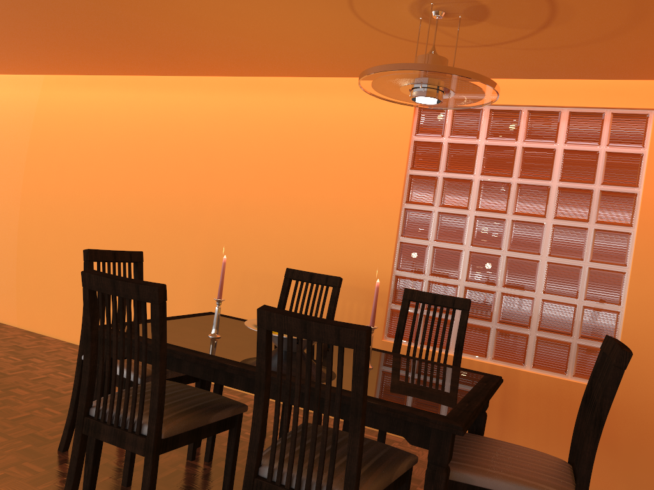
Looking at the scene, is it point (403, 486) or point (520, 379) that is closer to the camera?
point (403, 486)

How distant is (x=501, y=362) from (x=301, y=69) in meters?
1.67

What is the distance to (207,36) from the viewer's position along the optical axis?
7.52 feet

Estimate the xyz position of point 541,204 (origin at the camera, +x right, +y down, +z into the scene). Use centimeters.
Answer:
(101, -19, 266)

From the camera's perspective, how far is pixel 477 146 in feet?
9.15

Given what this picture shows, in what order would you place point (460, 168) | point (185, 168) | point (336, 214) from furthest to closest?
point (185, 168) > point (336, 214) > point (460, 168)

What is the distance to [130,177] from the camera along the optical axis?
371 centimetres

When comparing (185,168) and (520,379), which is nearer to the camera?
(520,379)

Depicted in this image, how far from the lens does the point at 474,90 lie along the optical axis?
1692 mm

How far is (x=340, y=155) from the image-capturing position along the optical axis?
10.1 feet

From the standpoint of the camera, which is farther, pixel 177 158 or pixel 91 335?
pixel 177 158

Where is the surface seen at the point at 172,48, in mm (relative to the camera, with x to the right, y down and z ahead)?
(-689, -880, 2530)

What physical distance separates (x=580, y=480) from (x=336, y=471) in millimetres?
634

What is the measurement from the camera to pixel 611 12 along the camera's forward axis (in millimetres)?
1595

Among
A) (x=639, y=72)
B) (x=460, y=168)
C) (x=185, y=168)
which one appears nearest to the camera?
(x=639, y=72)

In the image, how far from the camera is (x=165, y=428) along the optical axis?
1.55 metres

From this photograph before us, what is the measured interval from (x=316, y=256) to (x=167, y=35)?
1.35m

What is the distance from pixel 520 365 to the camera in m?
2.67

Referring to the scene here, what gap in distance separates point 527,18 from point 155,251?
2643 millimetres

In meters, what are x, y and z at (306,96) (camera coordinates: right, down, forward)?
(-0.12, -0.84, 3.19)

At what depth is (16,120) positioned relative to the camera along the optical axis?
13.8 ft

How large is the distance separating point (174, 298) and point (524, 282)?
2069 mm

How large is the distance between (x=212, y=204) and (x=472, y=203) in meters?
1.54
